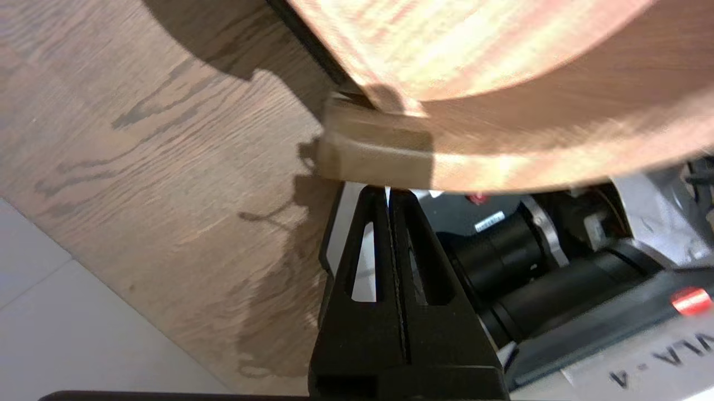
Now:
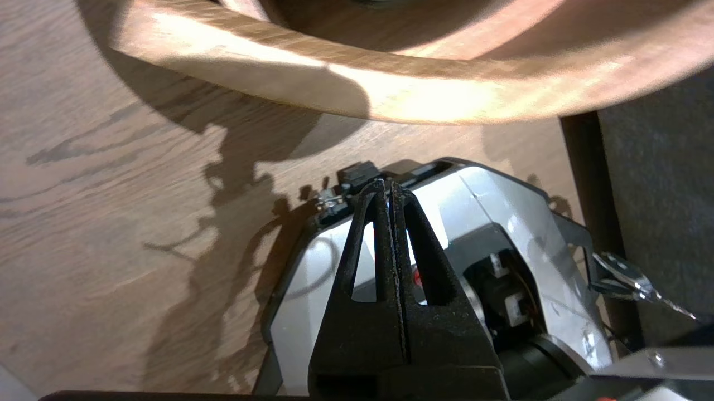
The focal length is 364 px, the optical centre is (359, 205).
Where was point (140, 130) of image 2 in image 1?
[196, 84]
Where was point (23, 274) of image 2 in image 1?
[126, 225]
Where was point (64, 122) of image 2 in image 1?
[133, 86]
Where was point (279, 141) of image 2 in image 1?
[324, 77]
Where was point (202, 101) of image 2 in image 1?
[246, 46]
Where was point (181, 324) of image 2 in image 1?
[258, 265]
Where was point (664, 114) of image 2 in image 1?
out of view
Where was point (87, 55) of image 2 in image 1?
[141, 18]
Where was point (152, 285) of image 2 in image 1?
[228, 231]
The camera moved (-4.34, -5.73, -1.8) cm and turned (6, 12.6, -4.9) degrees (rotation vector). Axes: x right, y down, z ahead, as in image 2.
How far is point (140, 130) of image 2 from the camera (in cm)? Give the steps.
In image 1: (196, 84)
Lens distortion: small
Corrected for the turn = (196, 84) rotated by (-6, -12.6, 4.9) degrees = (107, 94)
Shift in y = 94 - 130 = -36 px
Pixels from centre = 94 - 205 = -111 px
Depth = (focal length * move down - pixels from centre * move ahead) / shift = (364 * (-5.73) - (-111) * (-1.8)) / (-36) = (-2085.72 - 199.8) / (-36) = -2285.52 / (-36) = 63.5 cm
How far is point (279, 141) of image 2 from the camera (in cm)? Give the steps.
In image 1: (324, 77)
Lens distortion: small
Corrected for the turn = (324, 77) rotated by (-6, -12.6, 4.9) degrees = (252, 108)
Shift in y = 108 - 141 = -33 px
Pixels from centre = 108 - 205 = -97 px
Depth = (focal length * move down - pixels from centre * move ahead) / shift = (364 * (-5.73) - (-97) * (-1.8)) / (-33) = (-2085.72 - 174.6) / (-33) = -2260.32 / (-33) = 68.5 cm
